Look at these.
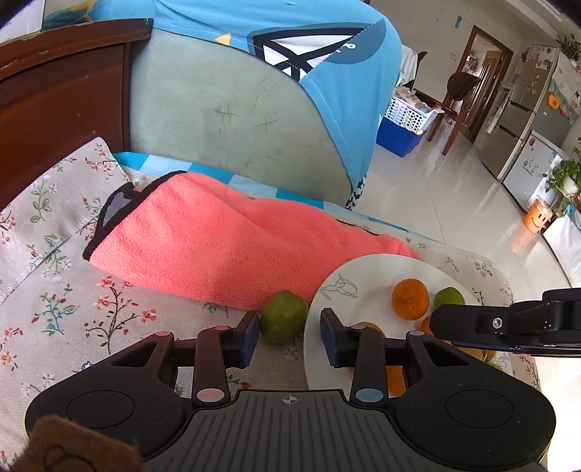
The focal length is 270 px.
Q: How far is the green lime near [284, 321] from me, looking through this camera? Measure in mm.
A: 161
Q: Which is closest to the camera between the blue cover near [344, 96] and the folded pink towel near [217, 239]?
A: folded pink towel
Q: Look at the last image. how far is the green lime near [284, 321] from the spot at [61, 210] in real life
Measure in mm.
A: 222
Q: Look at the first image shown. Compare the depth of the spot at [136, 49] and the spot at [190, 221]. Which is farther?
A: spot at [136, 49]
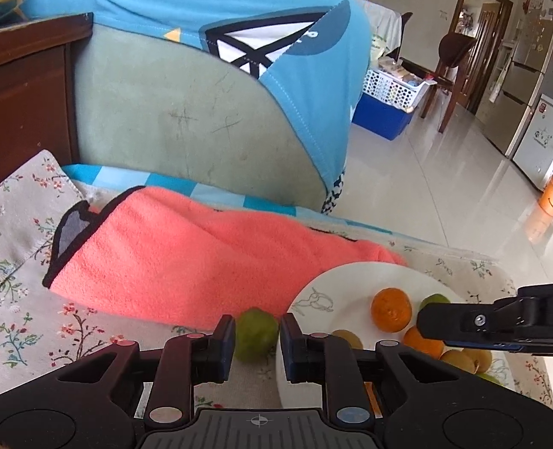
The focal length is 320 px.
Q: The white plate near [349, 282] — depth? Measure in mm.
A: 245
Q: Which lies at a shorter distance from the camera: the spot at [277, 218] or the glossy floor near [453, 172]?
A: spot at [277, 218]
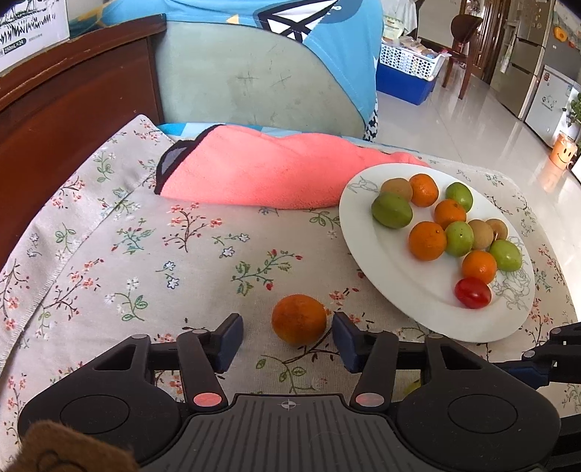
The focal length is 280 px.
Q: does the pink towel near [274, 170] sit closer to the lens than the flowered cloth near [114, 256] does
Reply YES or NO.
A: NO
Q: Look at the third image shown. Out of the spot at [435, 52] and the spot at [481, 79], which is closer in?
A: spot at [435, 52]
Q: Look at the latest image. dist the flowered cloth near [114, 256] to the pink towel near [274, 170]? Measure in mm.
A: 159
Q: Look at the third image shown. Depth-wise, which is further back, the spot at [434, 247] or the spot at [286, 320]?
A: spot at [434, 247]
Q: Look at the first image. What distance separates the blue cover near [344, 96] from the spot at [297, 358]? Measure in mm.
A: 240
